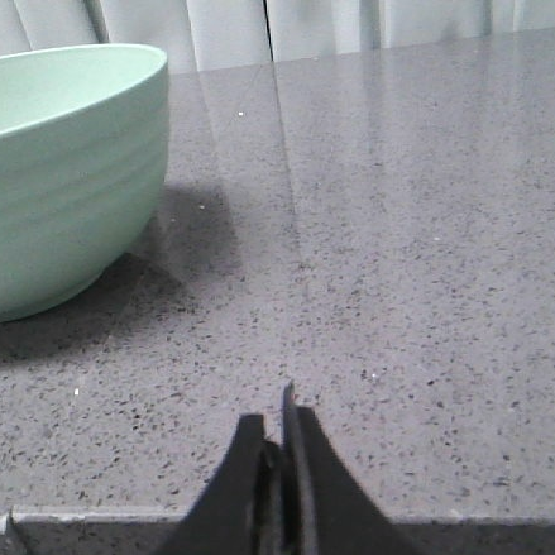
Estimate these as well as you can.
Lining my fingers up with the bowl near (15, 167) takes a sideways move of 9.2 centimetres left.
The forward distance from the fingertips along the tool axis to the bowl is 12.2 centimetres.
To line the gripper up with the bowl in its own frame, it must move 3.4 centimetres up.
